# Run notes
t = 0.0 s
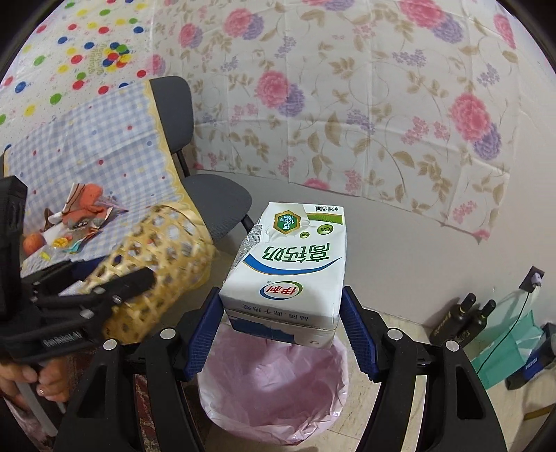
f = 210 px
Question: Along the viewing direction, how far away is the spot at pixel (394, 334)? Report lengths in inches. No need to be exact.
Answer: 3 in

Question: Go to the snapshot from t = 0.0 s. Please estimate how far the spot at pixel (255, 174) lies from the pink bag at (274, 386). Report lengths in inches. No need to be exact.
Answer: 23 in

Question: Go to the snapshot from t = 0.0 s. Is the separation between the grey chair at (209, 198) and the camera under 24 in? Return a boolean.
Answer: True

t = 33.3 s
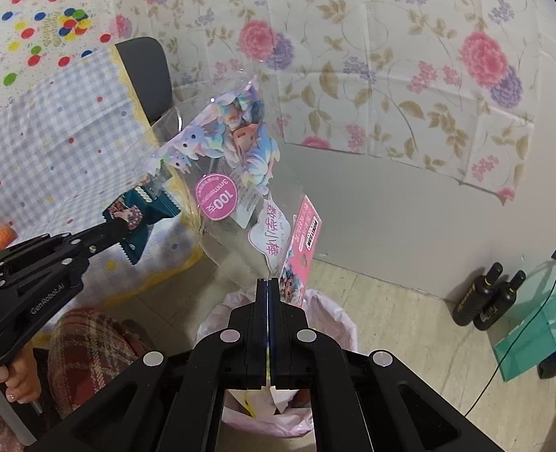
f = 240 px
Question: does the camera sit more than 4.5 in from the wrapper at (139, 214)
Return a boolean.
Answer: True

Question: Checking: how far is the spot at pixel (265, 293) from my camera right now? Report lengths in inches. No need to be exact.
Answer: 4 in

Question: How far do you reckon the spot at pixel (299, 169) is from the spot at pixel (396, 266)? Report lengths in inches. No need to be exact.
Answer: 16 in

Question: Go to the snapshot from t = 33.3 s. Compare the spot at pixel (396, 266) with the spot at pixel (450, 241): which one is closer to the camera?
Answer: The spot at pixel (450, 241)

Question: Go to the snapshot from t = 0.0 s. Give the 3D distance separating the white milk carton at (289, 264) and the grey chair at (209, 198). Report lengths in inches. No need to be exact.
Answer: 13 in

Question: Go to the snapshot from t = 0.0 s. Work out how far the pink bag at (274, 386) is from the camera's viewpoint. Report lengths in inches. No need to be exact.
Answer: 14 in

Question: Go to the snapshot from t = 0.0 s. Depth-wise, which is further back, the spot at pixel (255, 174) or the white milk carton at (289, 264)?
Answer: The spot at pixel (255, 174)

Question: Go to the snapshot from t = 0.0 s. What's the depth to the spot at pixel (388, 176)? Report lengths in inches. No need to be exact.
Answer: 18 in

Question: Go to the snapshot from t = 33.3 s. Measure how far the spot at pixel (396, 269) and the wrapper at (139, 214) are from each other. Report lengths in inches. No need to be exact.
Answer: 28 in

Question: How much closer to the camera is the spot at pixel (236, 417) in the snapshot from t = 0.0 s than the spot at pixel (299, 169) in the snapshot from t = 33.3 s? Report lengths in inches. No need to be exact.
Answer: 14 in

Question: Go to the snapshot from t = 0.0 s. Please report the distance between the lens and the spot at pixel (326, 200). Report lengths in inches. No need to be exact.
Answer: 23 in

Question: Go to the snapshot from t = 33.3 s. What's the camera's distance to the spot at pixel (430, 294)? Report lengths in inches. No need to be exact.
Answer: 26 in

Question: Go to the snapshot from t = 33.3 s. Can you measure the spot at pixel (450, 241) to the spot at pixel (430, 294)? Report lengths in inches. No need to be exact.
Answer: 9 in

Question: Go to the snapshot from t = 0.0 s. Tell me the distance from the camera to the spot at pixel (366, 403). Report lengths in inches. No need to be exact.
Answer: 18 in

